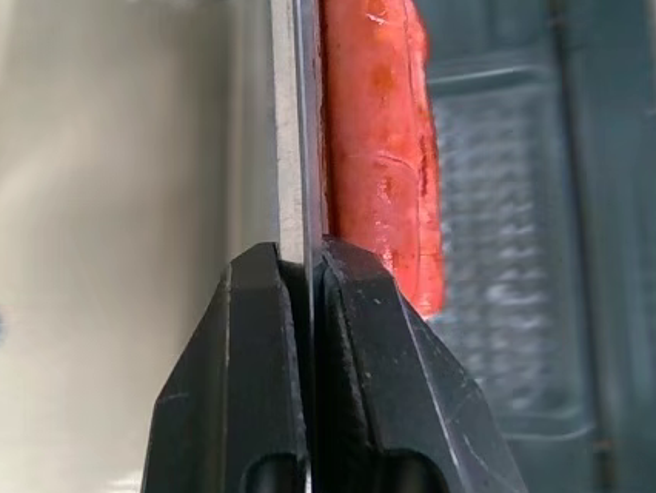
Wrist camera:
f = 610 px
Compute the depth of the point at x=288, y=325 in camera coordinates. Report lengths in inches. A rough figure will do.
3 inches
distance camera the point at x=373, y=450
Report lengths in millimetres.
60 millimetres
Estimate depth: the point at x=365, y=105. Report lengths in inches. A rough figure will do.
4 inches
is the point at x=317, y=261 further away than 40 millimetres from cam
Yep
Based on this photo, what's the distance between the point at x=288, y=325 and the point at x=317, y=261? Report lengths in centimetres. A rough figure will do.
2 centimetres
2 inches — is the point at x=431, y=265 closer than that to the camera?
Nope
